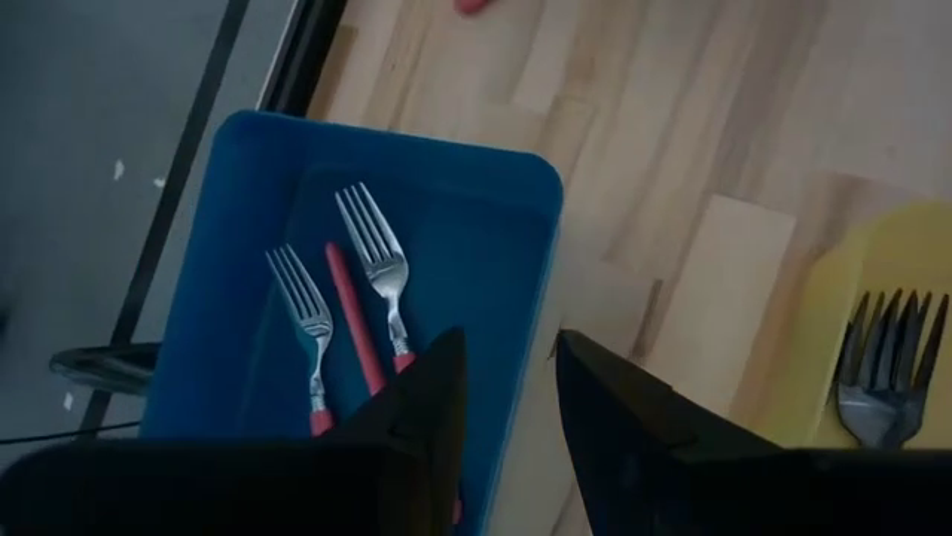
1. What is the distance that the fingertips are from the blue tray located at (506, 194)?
6.4 inches
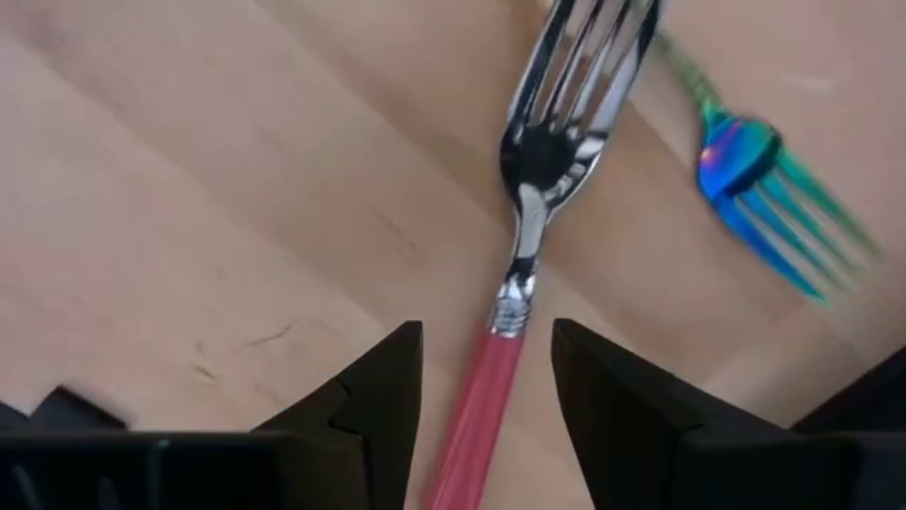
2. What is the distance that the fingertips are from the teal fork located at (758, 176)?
3.1 inches
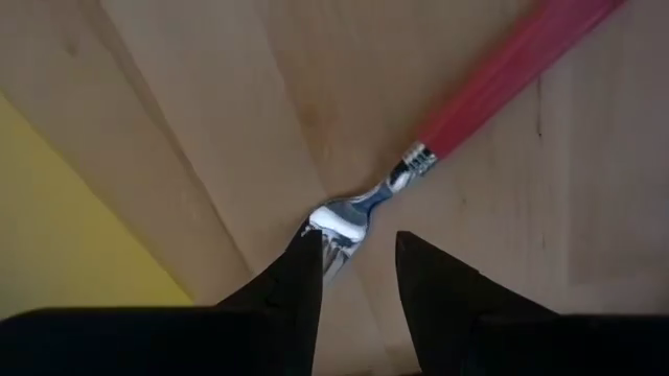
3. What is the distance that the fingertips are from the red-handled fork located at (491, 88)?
2.8 inches
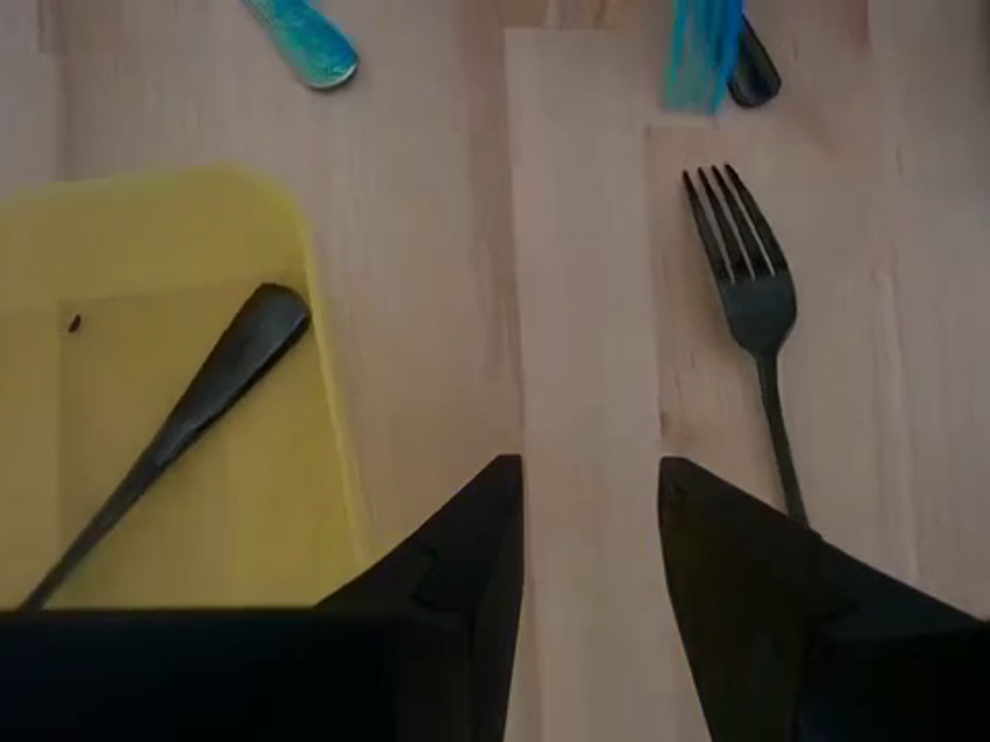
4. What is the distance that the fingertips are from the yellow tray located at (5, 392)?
7.5 inches
